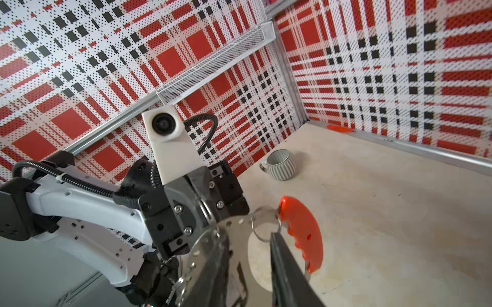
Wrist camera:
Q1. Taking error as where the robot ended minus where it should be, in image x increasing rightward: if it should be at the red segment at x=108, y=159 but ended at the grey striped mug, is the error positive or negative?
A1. positive

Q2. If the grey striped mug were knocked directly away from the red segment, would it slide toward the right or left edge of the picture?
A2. right

